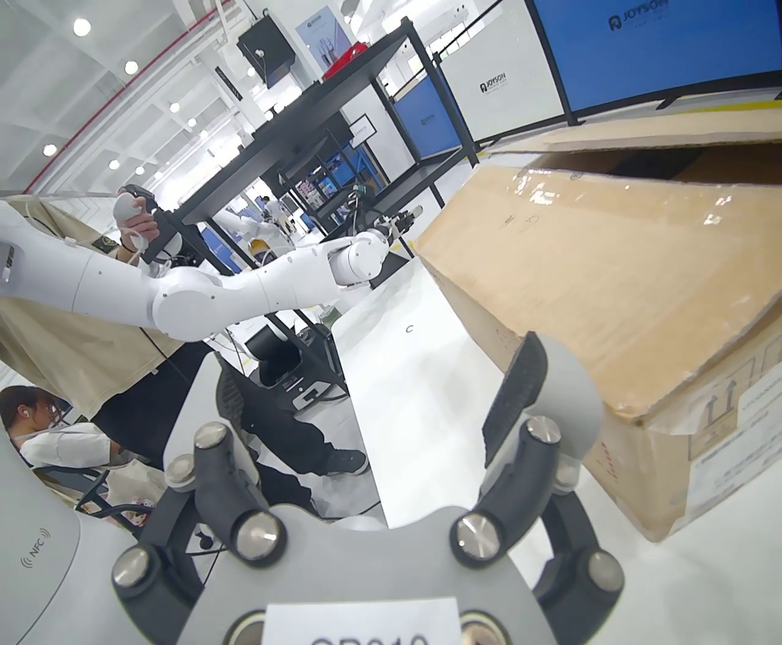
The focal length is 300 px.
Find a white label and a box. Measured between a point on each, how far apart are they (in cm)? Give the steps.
White label: at (403, 621), depth ~ 4.7 cm
Box: at (636, 245), depth ~ 14.0 cm
Difference across the image ~ 15.3 cm
Depth difference = 14.0 - 4.7 = 9.3 cm
Distance = sqrt(difference across the image**2 + depth difference**2) = sqrt(15.3**2 + 9.3**2) = 17.9 cm
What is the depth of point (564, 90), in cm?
225.2
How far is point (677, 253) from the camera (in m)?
0.12
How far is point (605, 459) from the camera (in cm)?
16.4
